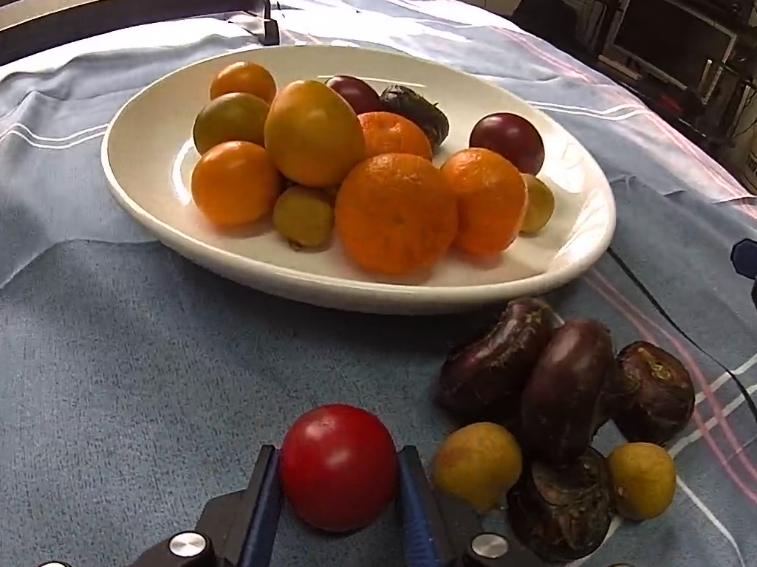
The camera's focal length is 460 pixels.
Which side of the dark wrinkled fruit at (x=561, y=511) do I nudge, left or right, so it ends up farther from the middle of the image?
left
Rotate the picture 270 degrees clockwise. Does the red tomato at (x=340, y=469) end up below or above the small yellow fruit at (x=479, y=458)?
below
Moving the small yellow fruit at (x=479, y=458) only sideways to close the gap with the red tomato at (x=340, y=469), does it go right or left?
left
